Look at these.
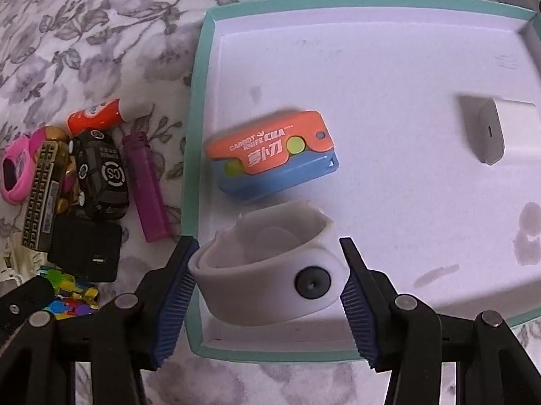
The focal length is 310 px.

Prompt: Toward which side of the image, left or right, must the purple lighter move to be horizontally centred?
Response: Right

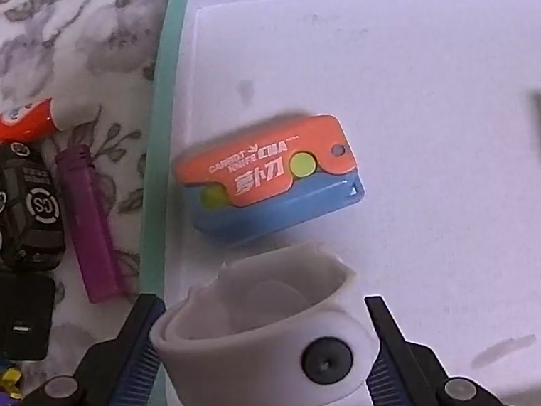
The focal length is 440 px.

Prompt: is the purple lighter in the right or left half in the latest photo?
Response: Left

